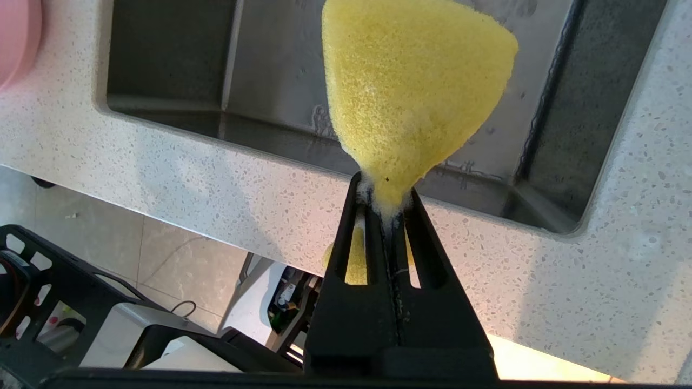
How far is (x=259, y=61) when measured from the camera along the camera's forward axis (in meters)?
0.550

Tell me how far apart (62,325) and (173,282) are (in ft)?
3.825

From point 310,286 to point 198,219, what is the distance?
752 millimetres

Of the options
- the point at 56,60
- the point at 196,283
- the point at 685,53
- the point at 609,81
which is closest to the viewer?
the point at 685,53

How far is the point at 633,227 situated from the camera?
0.270 m

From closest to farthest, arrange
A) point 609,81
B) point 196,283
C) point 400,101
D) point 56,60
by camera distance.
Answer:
point 400,101 < point 609,81 < point 56,60 < point 196,283

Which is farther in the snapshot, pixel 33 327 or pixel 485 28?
pixel 33 327

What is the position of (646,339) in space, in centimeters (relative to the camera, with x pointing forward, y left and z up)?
(28.2, -24.7, -11.7)

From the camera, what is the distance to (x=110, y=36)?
0.385 m

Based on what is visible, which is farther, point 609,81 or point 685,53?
point 609,81

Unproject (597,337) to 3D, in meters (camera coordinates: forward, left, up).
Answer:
(0.291, -0.214, -0.119)

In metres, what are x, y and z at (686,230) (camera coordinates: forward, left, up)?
(0.261, -0.259, -0.025)

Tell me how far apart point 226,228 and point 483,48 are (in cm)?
32.6

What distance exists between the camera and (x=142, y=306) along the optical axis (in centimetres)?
46.0

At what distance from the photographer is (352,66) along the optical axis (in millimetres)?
96

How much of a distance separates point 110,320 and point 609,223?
1.797 feet

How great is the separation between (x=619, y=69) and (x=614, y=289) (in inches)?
7.24

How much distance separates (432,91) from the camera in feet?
0.311

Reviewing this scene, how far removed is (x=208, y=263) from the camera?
148.9 cm

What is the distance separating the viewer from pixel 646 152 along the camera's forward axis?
259 mm

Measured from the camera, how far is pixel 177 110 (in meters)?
0.482

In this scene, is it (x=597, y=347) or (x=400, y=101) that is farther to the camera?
(x=597, y=347)

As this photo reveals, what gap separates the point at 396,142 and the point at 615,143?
0.261 meters
